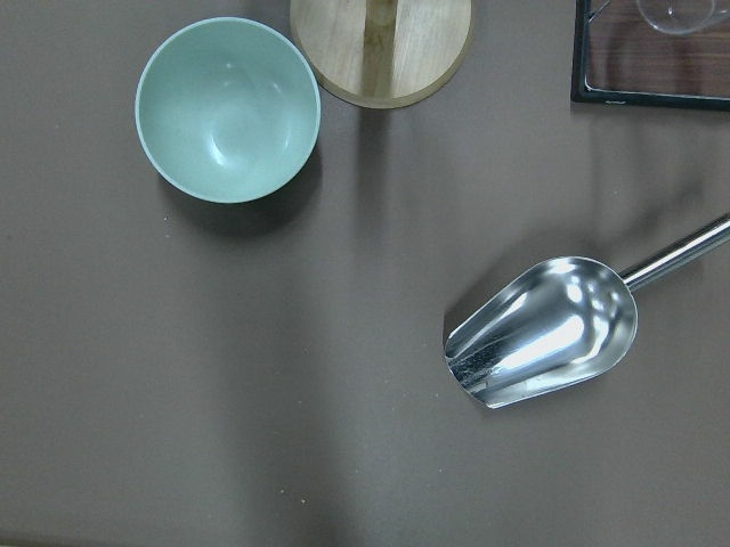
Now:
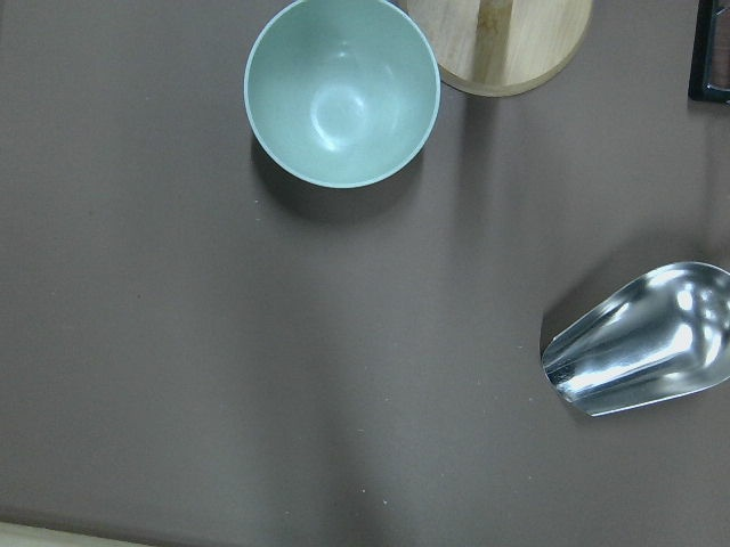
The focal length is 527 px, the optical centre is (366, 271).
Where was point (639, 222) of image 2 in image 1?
[530, 220]
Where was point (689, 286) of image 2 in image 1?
[575, 279]
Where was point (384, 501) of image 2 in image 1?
[302, 501]
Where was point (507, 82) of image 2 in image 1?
[395, 94]
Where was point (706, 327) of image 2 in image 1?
[595, 317]
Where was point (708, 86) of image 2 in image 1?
[588, 87]
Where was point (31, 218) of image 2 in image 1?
out of view
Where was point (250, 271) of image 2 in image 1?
[161, 286]
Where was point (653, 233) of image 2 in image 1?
[544, 229]
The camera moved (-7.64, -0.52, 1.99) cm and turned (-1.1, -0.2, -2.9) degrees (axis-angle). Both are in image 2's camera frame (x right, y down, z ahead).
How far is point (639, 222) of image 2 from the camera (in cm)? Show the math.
In image 1: (530, 220)
Lens distortion: small
With the camera's turn undone = (530, 220) rotated by (1.1, 0.2, 2.9) degrees = (535, 218)
Disparity in x = 535 − 639 = -104 px
Pixels from centre = 535 − 366 = 169 px
Depth = (focal length × move right − pixels from centre × move ahead) ÷ disparity = (527 × (-7.64) − 169 × 1.99) ÷ (-104) = (-4026.28 − 336.31) ÷ (-104) = -4362.59 ÷ (-104) = 41.9 cm
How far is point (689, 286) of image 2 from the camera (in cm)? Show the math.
In image 1: (575, 279)
Lens distortion: small
With the camera's turn undone = (575, 279) rotated by (1.1, 0.2, 2.9) degrees = (577, 280)
Disparity in x = 577 − 689 = -112 px
Pixels from centre = 577 − 366 = 211 px
Depth = (focal length × move right − pixels from centre × move ahead) ÷ disparity = (527 × (-7.64) − 211 × 1.99) ÷ (-112) = (-4026.28 − 419.89) ÷ (-112) = -4446.17 ÷ (-112) = 39.7 cm
